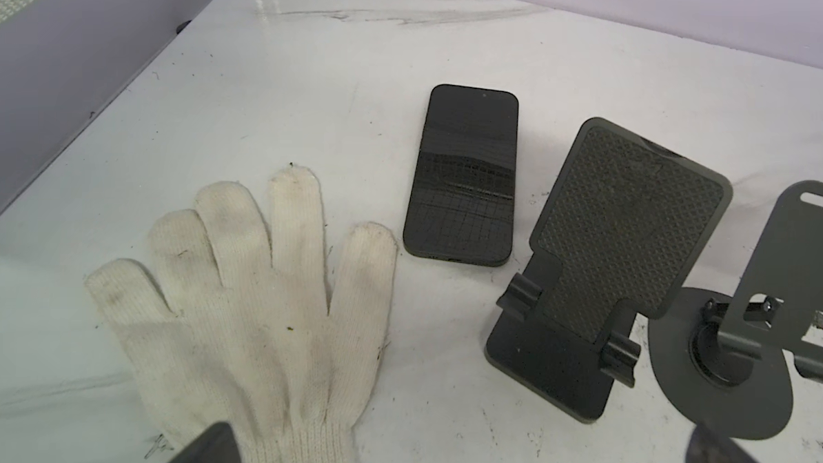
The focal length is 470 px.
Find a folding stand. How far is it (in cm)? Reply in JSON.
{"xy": [633, 208], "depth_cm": 21.4}
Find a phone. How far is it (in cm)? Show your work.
Pixel: (462, 194)
Edges: (416, 167), (514, 181)
Span in the image = √((514 − 416)² + (181 − 167)²) = 99 px
Real span ≈ 7.3 cm
Depth = focal length × real span ÷ span in the image = 470 × 7.3 ÷ 99 = 34.7 cm
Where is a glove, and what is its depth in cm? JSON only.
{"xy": [242, 352], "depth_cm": 24.8}
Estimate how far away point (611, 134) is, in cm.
21.4
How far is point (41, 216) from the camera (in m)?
0.292
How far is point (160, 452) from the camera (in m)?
0.225
